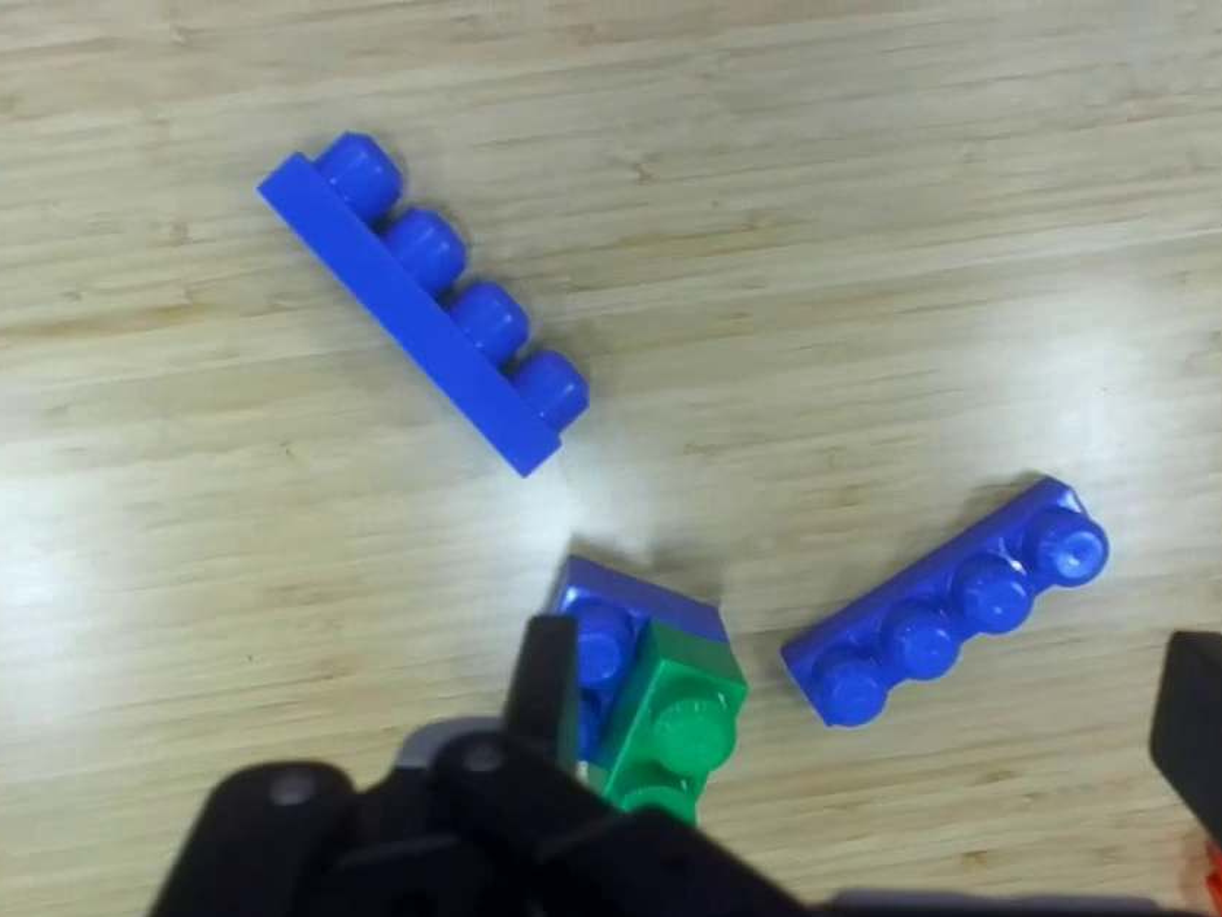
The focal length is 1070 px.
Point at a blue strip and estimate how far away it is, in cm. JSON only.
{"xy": [948, 599], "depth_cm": 40.3}
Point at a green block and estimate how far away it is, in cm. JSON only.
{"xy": [670, 700], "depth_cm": 34.4}
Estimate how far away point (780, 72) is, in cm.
37.5
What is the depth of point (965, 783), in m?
0.45
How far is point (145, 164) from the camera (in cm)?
36.8
